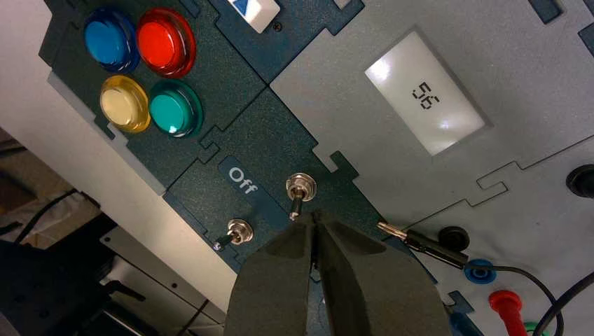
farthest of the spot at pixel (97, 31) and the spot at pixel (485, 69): The spot at pixel (97, 31).
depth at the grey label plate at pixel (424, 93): 13.3 cm.
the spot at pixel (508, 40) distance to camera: 11.6 cm.
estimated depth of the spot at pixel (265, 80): 15.0 cm.
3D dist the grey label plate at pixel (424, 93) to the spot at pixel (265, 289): 10.9 cm.
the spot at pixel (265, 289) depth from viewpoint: 7.0 cm.
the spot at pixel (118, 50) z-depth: 15.4 cm.
